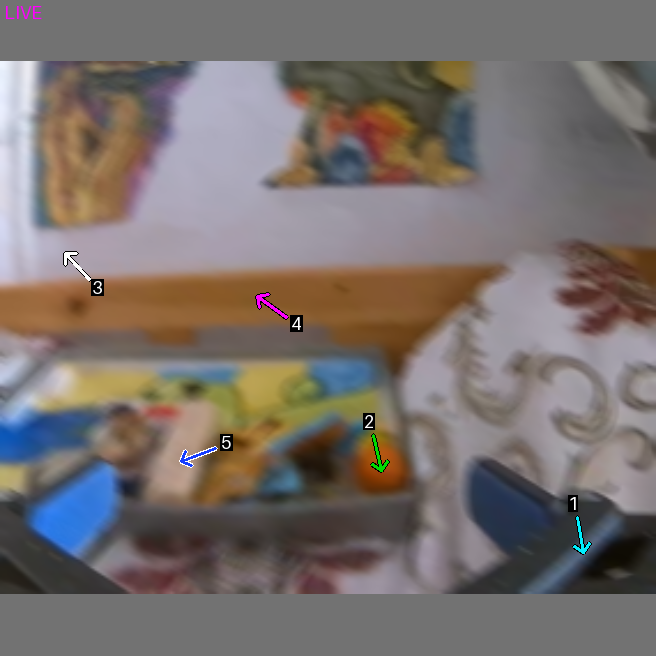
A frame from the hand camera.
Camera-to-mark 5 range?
14.3 inches
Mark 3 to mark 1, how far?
25.7 inches
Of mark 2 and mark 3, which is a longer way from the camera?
mark 3
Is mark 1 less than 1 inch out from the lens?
no
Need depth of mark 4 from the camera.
21.6 inches
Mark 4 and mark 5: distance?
8.9 inches
